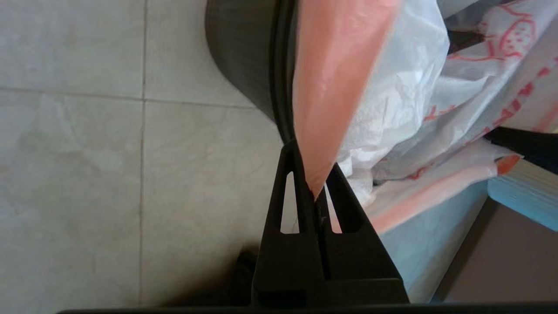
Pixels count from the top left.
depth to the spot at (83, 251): 17.0 inches
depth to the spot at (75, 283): 17.6 inches
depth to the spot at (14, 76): 12.5 inches
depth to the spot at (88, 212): 16.2 inches
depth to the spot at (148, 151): 16.4 inches
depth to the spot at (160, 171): 17.2 inches
